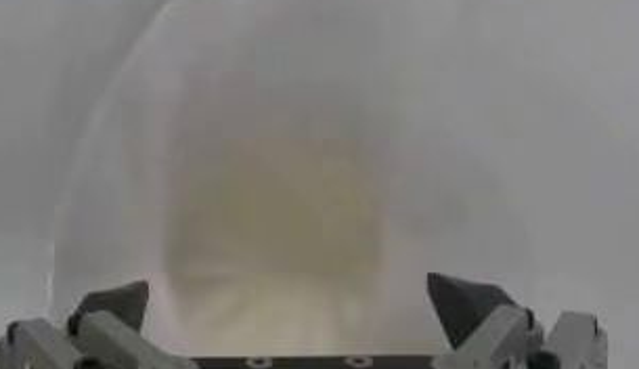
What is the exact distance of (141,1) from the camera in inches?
9.50

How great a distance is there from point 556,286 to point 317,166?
114 mm

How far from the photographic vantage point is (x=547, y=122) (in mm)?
285

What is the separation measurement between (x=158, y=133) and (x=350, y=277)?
93mm

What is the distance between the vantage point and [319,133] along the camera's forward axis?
26.0 cm

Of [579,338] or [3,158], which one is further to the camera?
[3,158]

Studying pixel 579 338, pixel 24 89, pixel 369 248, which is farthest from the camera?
pixel 369 248

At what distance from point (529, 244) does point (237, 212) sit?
12.1cm

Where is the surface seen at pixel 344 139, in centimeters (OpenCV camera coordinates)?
(0.9, -1.7, 26.4)

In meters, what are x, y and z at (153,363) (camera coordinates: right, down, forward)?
(-0.038, 0.040, 0.156)

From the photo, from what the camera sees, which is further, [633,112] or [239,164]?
[633,112]

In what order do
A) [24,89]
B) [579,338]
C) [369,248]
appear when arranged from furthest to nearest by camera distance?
[369,248], [24,89], [579,338]

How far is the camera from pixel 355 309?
274 millimetres

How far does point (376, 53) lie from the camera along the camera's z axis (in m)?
0.260

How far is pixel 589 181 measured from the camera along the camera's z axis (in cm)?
29.4

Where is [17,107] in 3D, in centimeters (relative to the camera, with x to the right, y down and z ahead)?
(-10.7, -2.7, 23.5)

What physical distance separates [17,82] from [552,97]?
0.205 meters

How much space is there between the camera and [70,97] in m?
0.239

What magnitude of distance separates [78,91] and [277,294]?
0.105m

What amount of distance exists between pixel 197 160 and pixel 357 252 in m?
0.072

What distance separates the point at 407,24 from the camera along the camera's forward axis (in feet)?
0.851

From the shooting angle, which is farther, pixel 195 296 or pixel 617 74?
pixel 617 74

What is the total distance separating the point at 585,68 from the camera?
0.283m
